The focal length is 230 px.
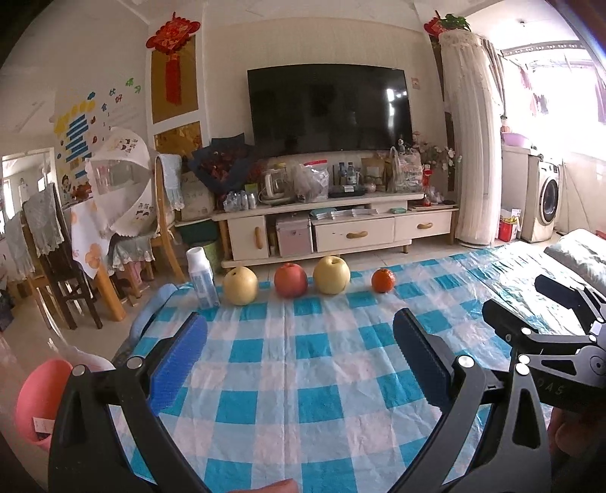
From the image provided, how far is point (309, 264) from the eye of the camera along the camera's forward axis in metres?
1.515

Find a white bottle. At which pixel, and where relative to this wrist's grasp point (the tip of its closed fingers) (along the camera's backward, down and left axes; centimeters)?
(203, 278), offset (-32.1, 2.8, 19.9)

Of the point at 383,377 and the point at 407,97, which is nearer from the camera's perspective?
the point at 383,377

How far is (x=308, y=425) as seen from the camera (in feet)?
0.727

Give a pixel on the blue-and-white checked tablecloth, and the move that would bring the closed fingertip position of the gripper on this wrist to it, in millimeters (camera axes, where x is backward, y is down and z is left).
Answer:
(303, 364), offset (-189, 141, -6)

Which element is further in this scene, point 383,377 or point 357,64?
point 357,64

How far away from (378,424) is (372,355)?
0.121 meters

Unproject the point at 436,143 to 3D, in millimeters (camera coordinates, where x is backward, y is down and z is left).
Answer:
(-1582, -883, -1159)

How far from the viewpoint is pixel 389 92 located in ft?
4.591

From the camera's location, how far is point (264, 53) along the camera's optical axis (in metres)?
1.280

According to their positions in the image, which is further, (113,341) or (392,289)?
(113,341)

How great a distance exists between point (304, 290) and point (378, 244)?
1180 millimetres

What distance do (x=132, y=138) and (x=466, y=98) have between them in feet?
7.446

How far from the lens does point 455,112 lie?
1305mm

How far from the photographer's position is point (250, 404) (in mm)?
255

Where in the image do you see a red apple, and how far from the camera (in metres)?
[291,280], 0.475 metres

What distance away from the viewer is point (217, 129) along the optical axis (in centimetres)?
147.2

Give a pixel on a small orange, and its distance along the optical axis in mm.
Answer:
(383, 281), 463 mm

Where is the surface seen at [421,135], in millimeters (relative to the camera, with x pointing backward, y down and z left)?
(-1562, -922, -1005)

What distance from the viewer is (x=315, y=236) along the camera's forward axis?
1.483 metres

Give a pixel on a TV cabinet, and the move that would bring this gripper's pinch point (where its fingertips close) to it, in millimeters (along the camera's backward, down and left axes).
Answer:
(333, 224), offset (-1340, -185, -219)

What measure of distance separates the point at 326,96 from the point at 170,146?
1.224 m

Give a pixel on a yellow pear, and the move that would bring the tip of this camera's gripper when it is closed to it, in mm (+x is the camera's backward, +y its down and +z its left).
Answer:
[239, 285], offset (-330, 43, 121)
